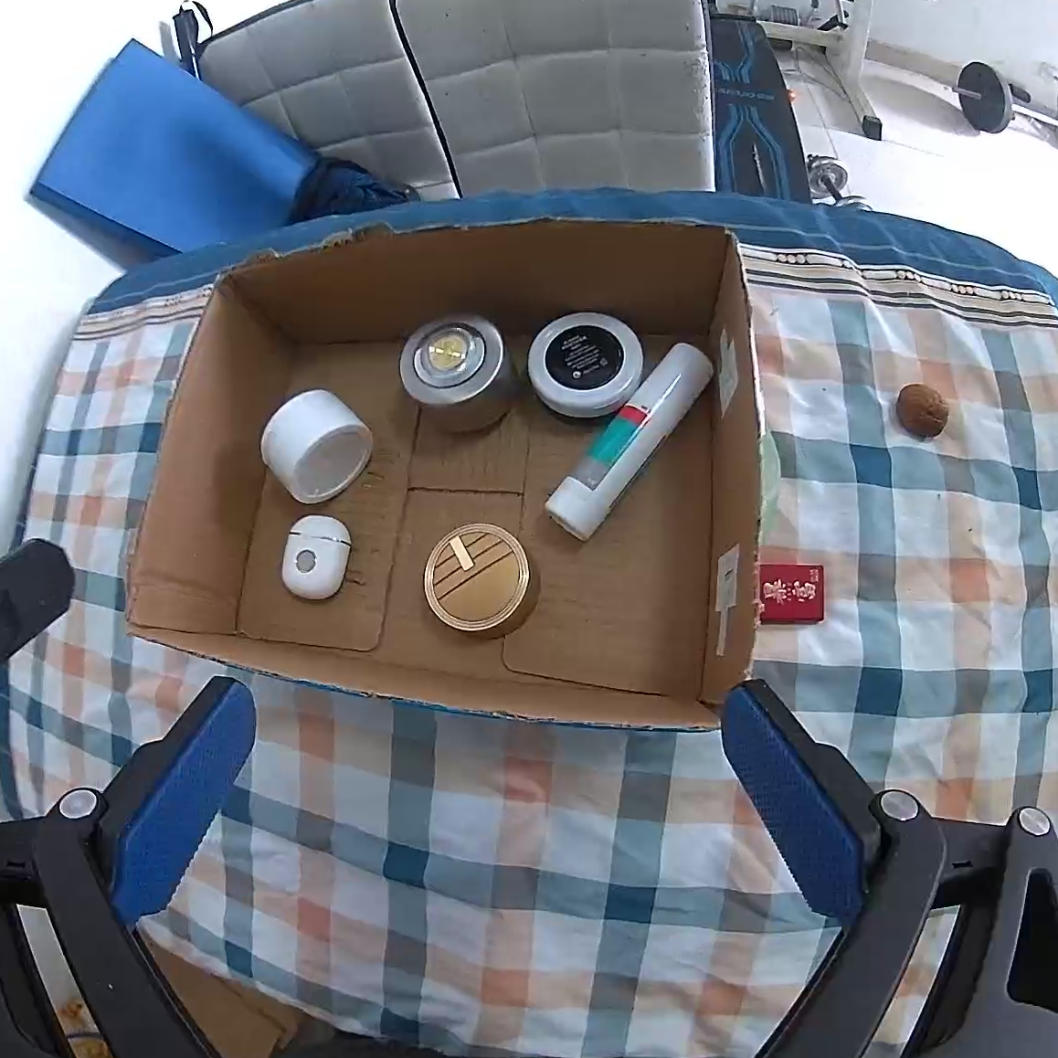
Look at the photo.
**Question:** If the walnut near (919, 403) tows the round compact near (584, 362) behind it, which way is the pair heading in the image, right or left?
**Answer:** right

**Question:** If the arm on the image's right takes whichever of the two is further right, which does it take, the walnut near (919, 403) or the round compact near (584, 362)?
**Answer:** the walnut

